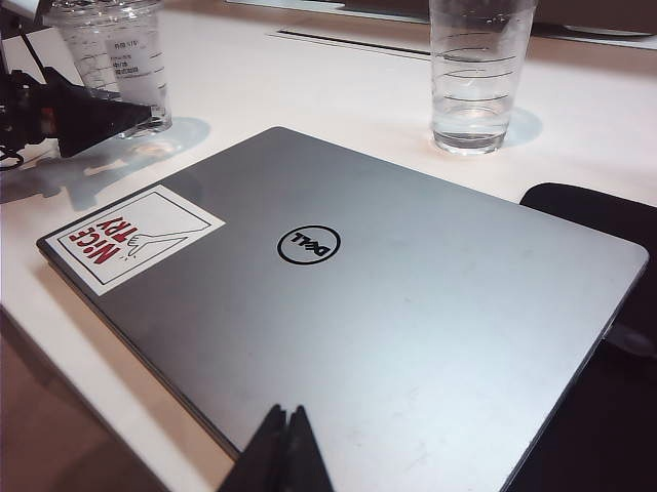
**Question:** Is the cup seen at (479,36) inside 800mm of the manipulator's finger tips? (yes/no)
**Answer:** yes

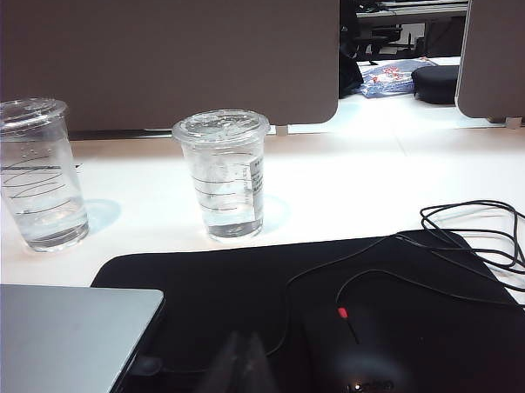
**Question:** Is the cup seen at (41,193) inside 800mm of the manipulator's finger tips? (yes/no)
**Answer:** yes

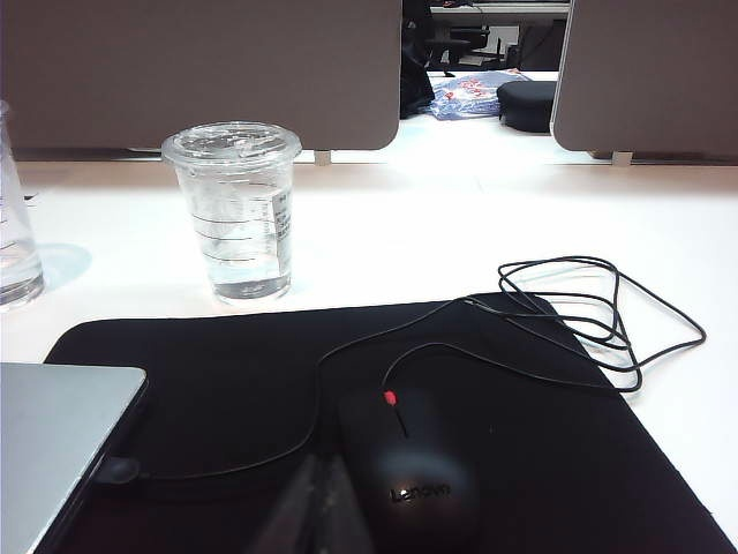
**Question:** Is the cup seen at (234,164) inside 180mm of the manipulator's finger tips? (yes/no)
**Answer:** no

